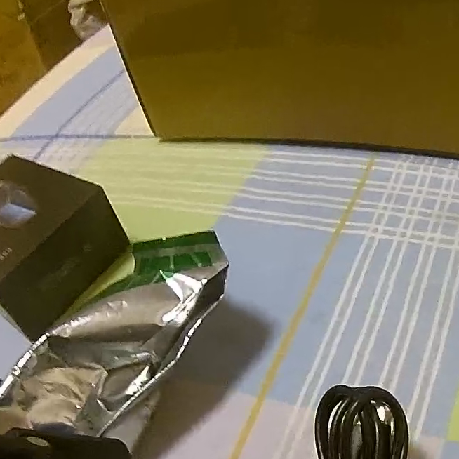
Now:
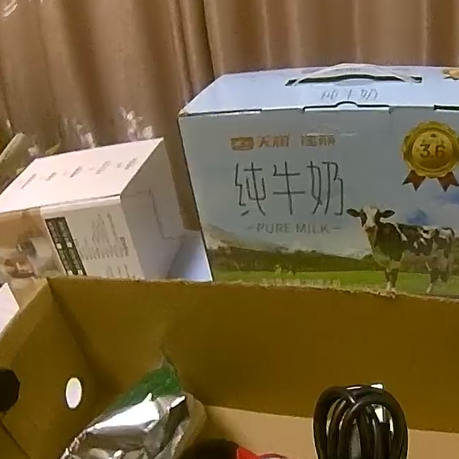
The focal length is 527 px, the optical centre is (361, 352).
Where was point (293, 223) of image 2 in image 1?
out of view
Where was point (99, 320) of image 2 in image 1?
out of view
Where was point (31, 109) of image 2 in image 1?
out of view
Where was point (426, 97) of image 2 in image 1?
out of view
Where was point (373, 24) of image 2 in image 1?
out of view
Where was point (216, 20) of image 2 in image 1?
out of view
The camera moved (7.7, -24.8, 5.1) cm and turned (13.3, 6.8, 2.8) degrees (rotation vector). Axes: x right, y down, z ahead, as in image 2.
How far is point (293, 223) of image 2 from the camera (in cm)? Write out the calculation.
In image 1: out of view, so can't triangulate
Depth ≈ 43.9 cm
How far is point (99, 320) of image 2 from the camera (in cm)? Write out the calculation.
In image 1: out of view, so can't triangulate
Depth ≈ 36.5 cm
